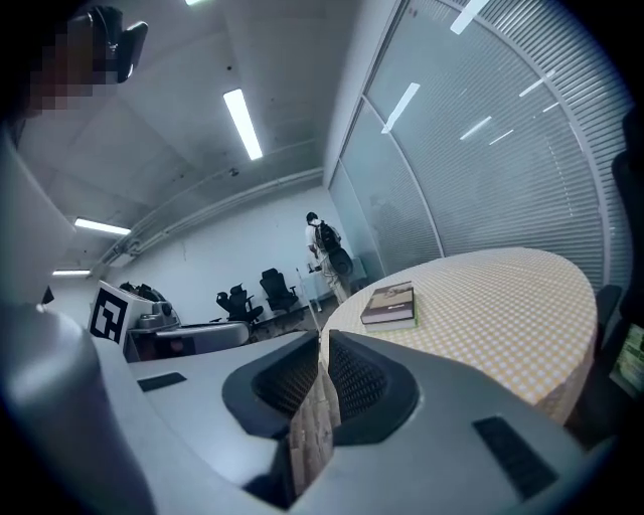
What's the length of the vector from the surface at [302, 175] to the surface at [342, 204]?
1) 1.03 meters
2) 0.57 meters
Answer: 1) 1.03 meters
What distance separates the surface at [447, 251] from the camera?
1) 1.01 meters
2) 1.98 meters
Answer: 1) 1.01 meters
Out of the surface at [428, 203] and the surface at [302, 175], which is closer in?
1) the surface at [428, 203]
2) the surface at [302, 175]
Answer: 1) the surface at [428, 203]
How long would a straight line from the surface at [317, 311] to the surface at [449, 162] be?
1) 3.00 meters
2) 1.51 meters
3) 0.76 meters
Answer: 1) 3.00 meters
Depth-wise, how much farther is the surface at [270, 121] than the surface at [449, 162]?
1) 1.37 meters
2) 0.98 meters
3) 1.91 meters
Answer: 1) 1.37 meters
